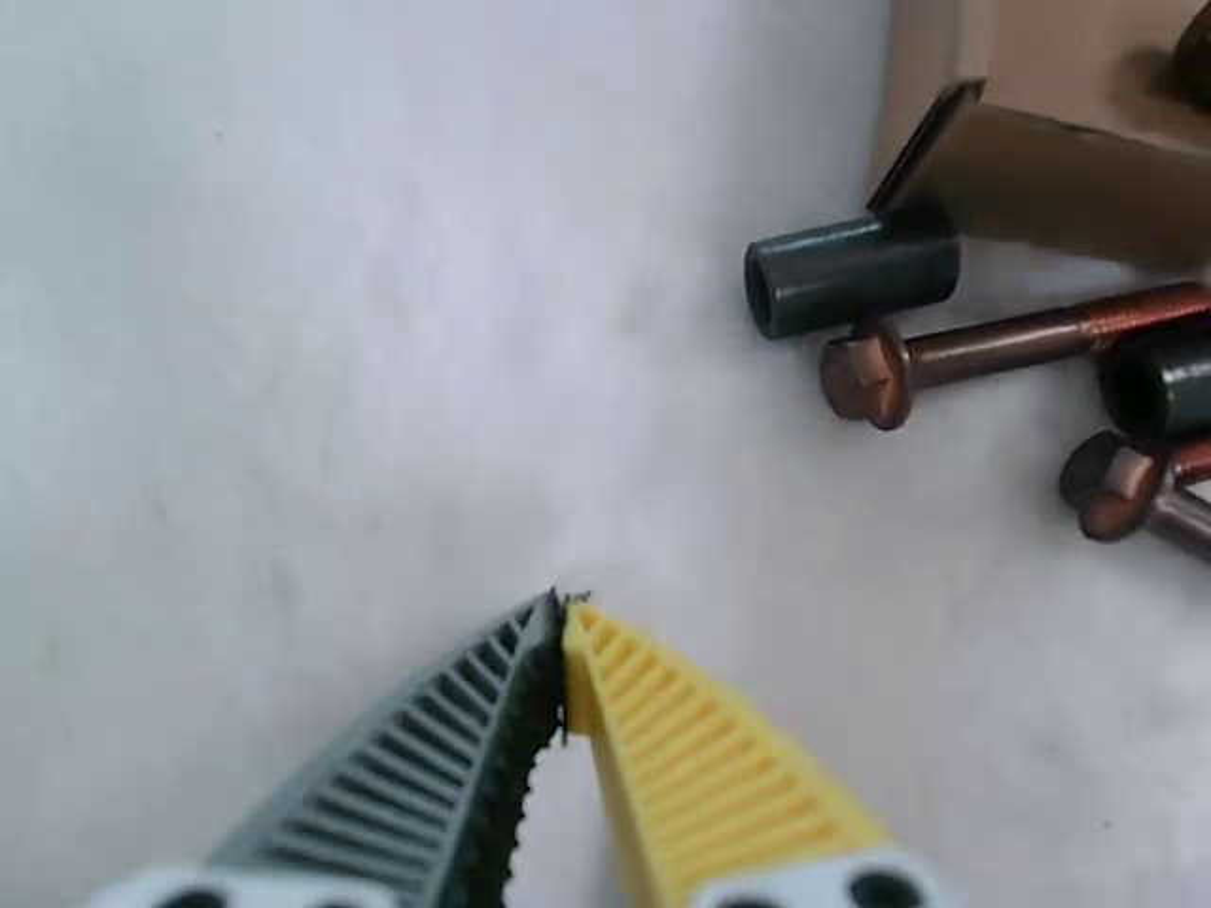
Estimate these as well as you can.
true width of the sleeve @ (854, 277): 1.7 cm
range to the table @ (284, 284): 16.3 cm
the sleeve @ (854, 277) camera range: 14.9 cm
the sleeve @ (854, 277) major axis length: 3.7 cm
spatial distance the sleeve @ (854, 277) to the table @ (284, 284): 10.5 cm
